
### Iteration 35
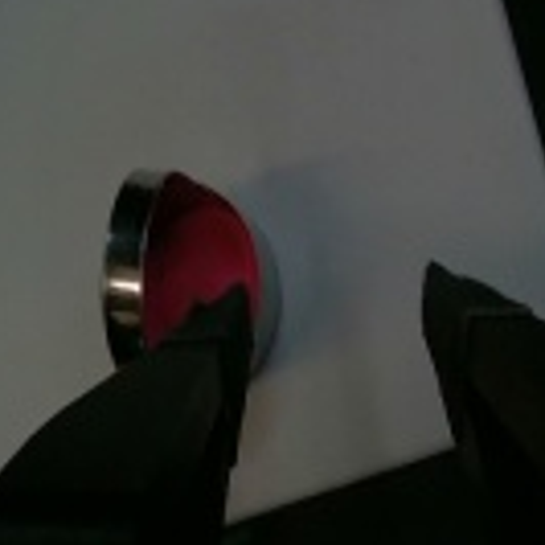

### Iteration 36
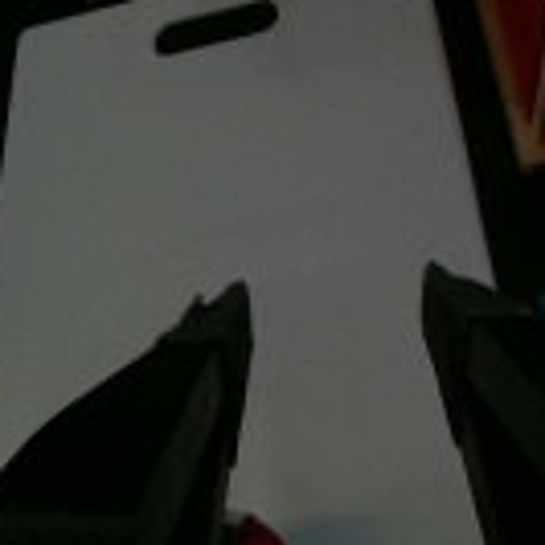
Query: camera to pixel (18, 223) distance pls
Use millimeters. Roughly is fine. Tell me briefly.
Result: 376 mm, roughly.
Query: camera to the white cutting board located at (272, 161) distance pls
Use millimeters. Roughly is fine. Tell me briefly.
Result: Somewhere near 354 mm.
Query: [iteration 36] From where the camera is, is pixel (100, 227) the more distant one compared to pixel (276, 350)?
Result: yes
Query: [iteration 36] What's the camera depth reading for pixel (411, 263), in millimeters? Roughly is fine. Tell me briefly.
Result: I'd say 314 mm.
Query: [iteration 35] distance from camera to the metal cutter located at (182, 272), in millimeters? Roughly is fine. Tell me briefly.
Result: Roughly 215 mm.
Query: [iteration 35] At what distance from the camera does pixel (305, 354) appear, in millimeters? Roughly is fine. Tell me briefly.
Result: I'd say 229 mm.
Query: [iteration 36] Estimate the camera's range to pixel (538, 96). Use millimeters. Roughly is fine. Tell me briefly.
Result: Depth: 304 mm.
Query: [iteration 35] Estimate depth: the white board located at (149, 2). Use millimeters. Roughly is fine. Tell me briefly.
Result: Estimated at 256 mm.
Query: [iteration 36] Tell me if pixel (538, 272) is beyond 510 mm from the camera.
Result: no
